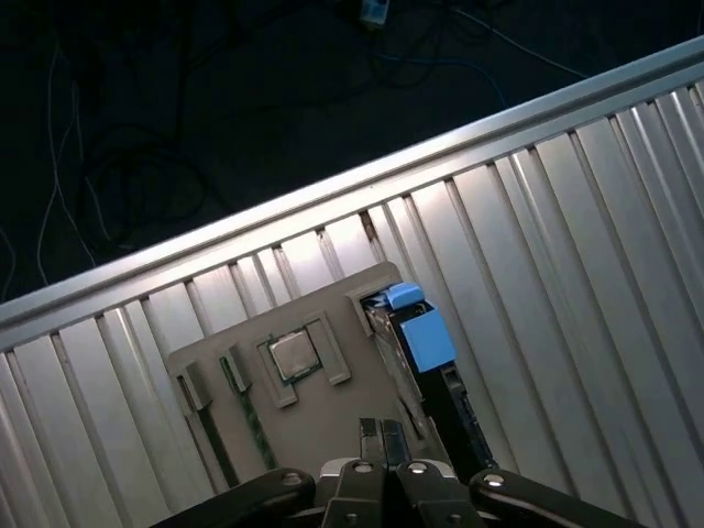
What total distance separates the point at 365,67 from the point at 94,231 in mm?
890

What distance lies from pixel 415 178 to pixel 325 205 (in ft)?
0.268

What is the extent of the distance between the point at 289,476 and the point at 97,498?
34.7 cm

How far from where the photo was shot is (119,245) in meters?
1.200

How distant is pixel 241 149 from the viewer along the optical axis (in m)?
1.213

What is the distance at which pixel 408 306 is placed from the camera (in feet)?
0.717

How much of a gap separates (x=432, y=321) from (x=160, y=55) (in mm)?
1306

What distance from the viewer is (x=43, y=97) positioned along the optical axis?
3.945ft

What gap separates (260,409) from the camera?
0.358 m

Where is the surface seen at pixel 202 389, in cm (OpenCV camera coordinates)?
(-11.9, 9.6, 34.6)

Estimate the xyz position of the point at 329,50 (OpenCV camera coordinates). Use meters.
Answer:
(-0.064, -0.622, 1.225)

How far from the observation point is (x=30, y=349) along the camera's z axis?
360mm

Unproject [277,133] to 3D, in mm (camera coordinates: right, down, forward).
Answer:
(-208, -381, 1217)

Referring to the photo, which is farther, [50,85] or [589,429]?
[50,85]

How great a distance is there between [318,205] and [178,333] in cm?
16.1

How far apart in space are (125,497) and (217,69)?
3.776 ft

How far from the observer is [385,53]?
1233 millimetres

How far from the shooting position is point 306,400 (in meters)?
0.359

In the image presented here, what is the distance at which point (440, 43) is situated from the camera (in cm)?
124.0

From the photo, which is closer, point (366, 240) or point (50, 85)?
point (366, 240)

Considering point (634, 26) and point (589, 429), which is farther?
point (634, 26)
